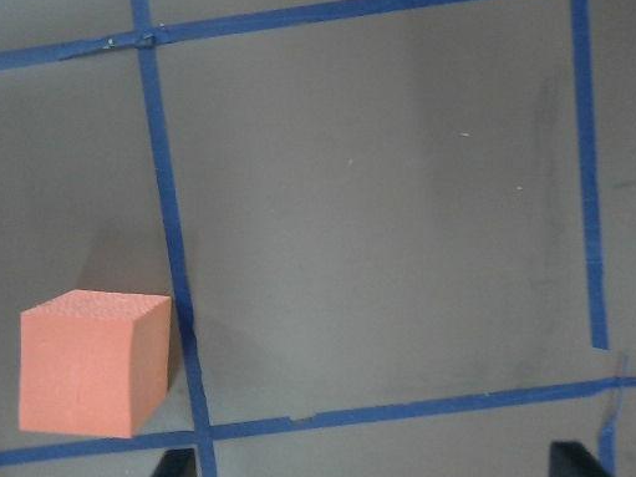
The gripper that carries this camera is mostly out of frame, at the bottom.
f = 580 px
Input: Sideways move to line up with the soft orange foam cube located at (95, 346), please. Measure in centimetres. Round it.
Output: 13 to the left
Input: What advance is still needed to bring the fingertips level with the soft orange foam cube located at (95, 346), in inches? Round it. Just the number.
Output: 5
